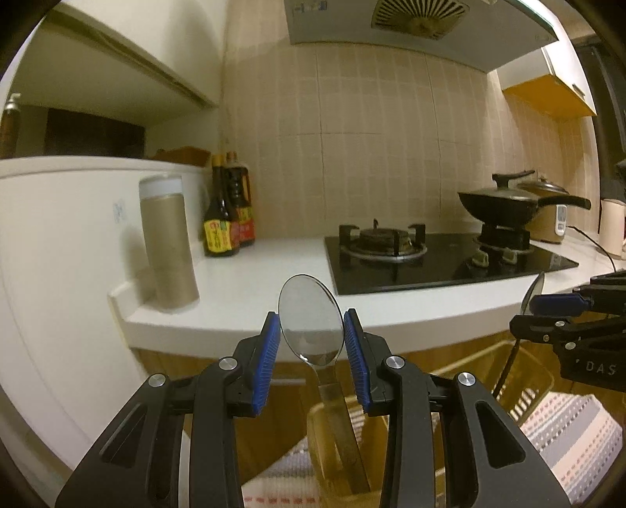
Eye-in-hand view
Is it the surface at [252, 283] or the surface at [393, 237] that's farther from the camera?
the surface at [393, 237]
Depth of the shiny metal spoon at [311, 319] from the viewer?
approximately 13.3 cm
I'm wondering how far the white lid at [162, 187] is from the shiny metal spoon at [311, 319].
approximately 27.8 cm
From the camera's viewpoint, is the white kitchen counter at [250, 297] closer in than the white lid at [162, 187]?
nope
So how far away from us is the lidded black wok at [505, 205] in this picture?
approximately 47.5 cm
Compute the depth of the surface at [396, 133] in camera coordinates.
approximately 74.2 cm
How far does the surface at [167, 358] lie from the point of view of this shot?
approximately 30.5 cm
